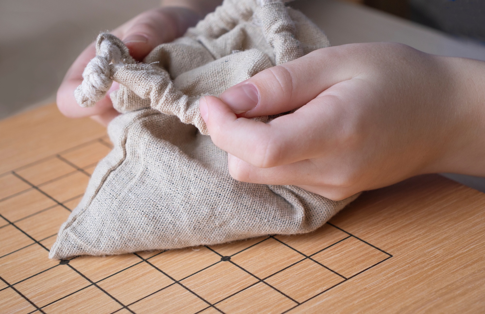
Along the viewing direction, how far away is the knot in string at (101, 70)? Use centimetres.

31.3 cm.

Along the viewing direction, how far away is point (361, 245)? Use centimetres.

34.3 cm.

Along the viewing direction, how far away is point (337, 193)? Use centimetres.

33.7 cm.

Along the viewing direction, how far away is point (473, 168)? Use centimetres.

37.4 cm.

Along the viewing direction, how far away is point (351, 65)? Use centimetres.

32.4 cm.

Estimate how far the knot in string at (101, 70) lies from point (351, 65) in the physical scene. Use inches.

4.7 in.

